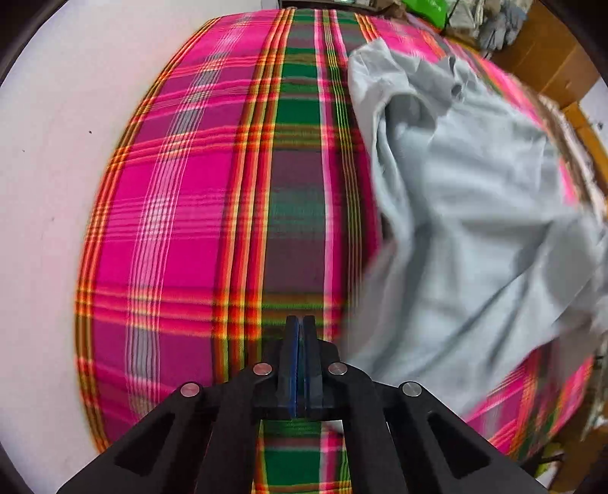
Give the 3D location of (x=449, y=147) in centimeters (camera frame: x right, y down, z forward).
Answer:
(12.1, -9.5, 15.0)

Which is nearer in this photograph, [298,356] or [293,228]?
[298,356]

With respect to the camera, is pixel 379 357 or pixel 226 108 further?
pixel 226 108

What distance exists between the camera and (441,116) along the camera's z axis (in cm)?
16.2

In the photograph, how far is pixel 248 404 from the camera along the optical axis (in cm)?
6.3

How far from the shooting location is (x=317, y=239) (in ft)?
0.46

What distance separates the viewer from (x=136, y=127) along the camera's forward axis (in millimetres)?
159

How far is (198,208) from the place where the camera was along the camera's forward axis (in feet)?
0.46

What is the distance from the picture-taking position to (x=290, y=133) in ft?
0.51

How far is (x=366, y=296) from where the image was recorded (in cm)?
13.0

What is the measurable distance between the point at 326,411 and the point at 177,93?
0.926 ft

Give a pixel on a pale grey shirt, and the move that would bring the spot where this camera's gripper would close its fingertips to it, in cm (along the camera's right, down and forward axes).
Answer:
(474,227), offset (12.5, -6.0, 0.6)

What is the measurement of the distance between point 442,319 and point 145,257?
19.7cm

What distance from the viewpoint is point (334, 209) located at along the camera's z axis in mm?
144

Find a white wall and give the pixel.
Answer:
[49, 151]

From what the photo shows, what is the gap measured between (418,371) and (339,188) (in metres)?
0.13

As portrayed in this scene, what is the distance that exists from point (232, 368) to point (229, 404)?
0.210 ft

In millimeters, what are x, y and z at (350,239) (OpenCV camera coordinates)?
(29, -14, 140)
